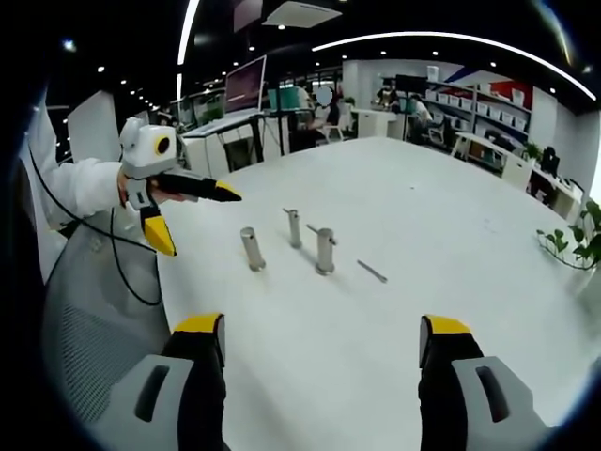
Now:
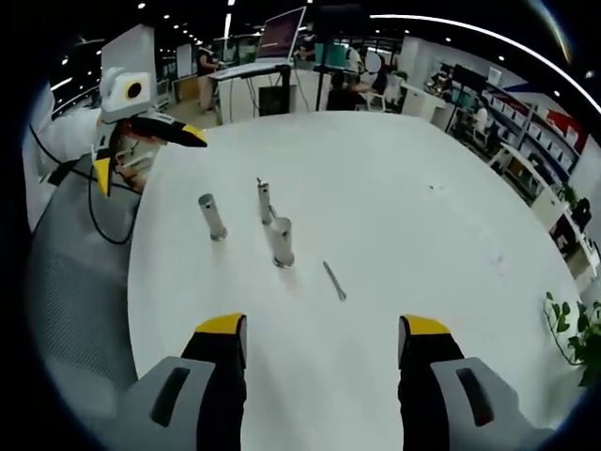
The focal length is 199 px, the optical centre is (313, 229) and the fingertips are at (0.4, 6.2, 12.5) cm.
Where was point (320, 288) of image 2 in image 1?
[363, 281]
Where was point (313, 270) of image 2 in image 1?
[352, 269]
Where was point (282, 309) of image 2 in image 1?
[340, 305]
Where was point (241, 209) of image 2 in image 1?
[269, 241]
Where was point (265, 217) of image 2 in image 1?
[295, 241]
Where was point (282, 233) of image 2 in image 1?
[328, 239]
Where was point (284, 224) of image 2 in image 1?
[327, 232]
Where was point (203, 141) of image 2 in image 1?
[236, 194]
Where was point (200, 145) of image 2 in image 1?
[234, 198]
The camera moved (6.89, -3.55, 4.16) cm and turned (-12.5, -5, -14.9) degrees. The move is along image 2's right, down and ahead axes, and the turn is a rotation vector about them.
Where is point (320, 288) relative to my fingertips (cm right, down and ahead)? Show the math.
Match in image 1: (363, 281)
Lens distortion: small
With the camera's turn undone = (363, 281) rotated by (12.5, 5, 14.9) degrees = (370, 251)
Shift in x = 370 - 320 = 50 px
Pixels from centre = 370 - 313 = 57 px
Depth = (focal length * move right - pixels from centre * move ahead) / shift = (199 * 6.89 - 57 * 4.16) / 50 = (1371.11 - 237.12) / 50 = 1133.99 / 50 = 22.7 cm
Right of the camera ~ 0.9 cm
Down from the camera ~ 6.9 cm
From the fingertips = (right, down, depth) - fingertips = (0.9, 6.9, 22.7) - (0.4, 6.2, 12.5) = (0.5, 0.7, 10.2) cm
Between the fingers? no
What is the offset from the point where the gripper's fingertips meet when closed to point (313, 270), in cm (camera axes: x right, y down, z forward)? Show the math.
Match in image 1: (352, 269)
Lens distortion: small
With the camera's turn undone = (352, 269) rotated by (12.5, 5, 14.9) degrees = (363, 237)
Shift in x = 363 - 313 = 50 px
Pixels from centre = 363 - 313 = 50 px
Depth = (focal length * move right - pixels from centre * move ahead) / shift = (199 * 6.89 - 50 * 4.16) / 50 = (1371.11 - 208) / 50 = 1163.11 / 50 = 23.3 cm
Right of the camera = (x - centre x) * depth / focal length = (313 - 313) * 23.3 / 199 = 0.0 cm
Down from the camera = (y - centre y) * depth / focal length = (270 - 229) * 23.3 / 199 = 4.8 cm
From the fingertips = (right, down, depth) - fingertips = (0.0, 4.8, 23.3) - (0.4, 6.2, 12.5) = (-0.4, -1.4, 10.8) cm
Between the fingers? no
